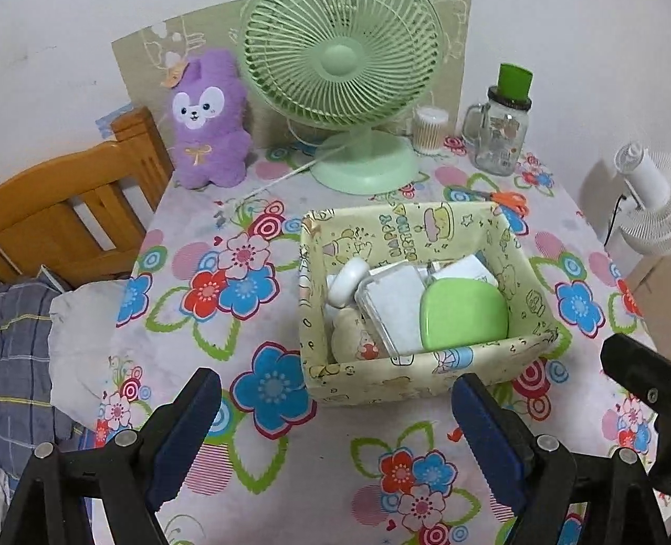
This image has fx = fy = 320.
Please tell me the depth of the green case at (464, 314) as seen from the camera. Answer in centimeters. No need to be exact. About 26 cm from the camera.
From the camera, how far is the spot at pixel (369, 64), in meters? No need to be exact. 0.27 m from the camera.
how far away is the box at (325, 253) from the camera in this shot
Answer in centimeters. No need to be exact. 33 cm from the camera.
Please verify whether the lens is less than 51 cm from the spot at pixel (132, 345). Yes.
